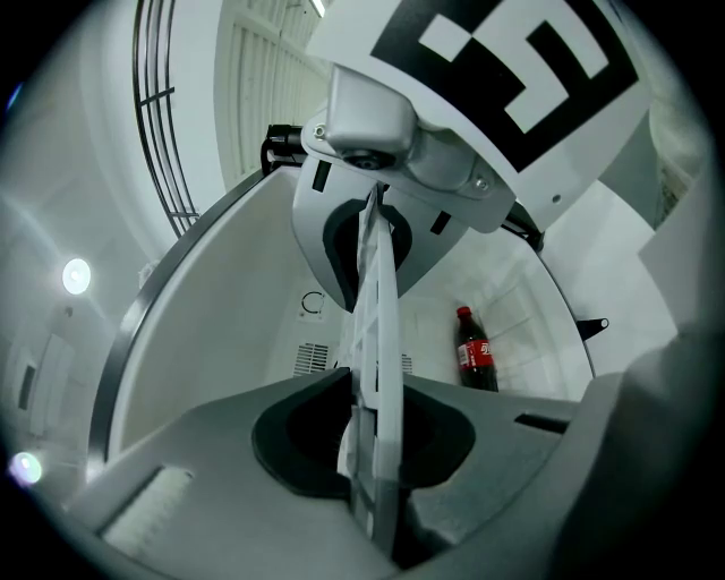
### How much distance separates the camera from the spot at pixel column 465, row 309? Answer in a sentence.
From the lens, the spot at pixel column 465, row 309 is about 31.8cm away.

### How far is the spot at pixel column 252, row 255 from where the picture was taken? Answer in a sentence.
Measured from the camera, the spot at pixel column 252, row 255 is 15.0cm away.

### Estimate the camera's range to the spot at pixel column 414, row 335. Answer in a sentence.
In this image, the depth of the spot at pixel column 414, row 335 is roughly 30.9cm.

